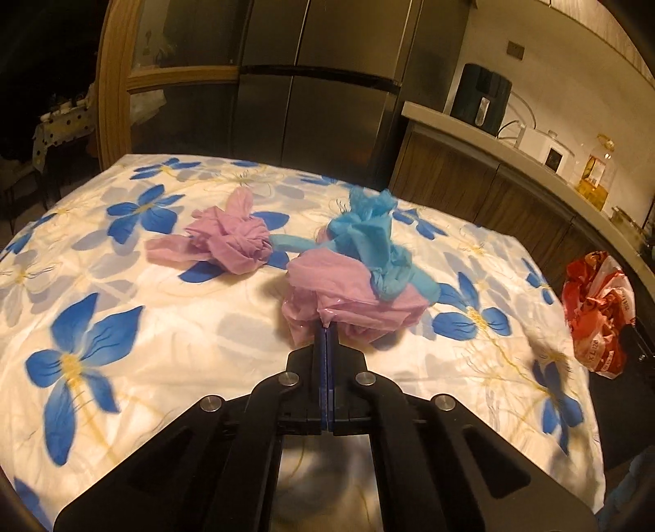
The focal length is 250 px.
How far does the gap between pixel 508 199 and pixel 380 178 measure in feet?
1.42

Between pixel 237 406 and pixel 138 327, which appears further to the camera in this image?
pixel 138 327

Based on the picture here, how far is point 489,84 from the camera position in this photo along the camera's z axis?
2.127ft

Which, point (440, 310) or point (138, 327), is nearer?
point (138, 327)

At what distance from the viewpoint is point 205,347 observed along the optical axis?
124mm

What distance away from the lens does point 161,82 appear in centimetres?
62.0

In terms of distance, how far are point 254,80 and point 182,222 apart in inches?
37.07

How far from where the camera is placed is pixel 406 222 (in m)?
0.29

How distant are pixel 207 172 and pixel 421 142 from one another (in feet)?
2.17

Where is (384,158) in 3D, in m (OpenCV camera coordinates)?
(0.190, -0.353, 0.750)

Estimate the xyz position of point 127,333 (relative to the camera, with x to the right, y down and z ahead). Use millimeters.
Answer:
(-117, 39, 112)

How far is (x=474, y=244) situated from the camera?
32.5 centimetres

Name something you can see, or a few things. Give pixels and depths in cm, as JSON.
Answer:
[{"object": "cloth", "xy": [172, 327], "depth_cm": 12.6}, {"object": "pink plastic bag", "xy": [348, 295], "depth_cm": 12.4}]

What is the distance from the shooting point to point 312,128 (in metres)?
0.75

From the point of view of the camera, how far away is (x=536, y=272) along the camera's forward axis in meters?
0.31

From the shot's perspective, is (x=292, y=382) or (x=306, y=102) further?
(x=306, y=102)

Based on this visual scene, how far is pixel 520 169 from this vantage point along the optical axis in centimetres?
52.2

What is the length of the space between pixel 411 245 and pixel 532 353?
0.548 ft
